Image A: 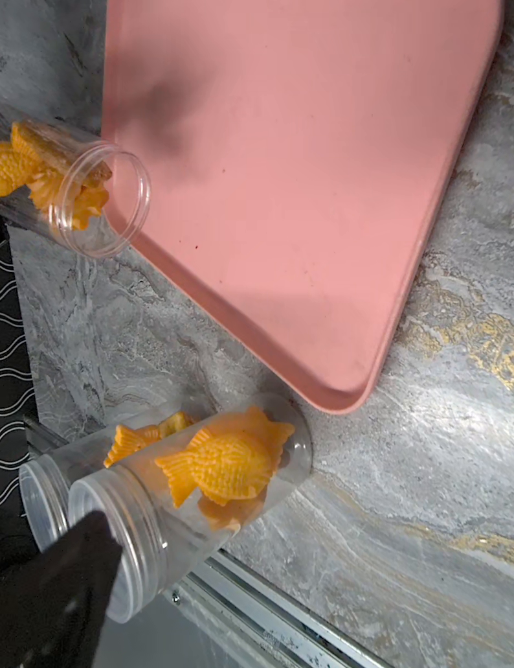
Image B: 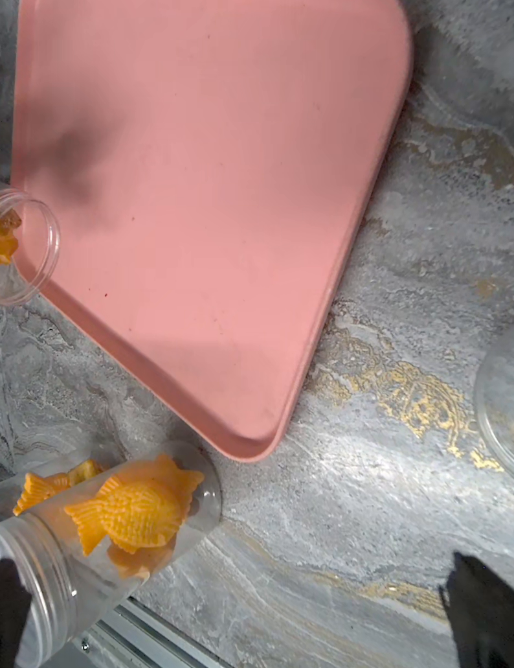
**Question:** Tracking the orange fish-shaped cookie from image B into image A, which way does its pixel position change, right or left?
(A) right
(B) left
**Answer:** A

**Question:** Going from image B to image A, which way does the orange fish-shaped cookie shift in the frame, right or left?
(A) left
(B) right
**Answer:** B

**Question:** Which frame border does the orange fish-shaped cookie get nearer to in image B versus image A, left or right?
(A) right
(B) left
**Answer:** B

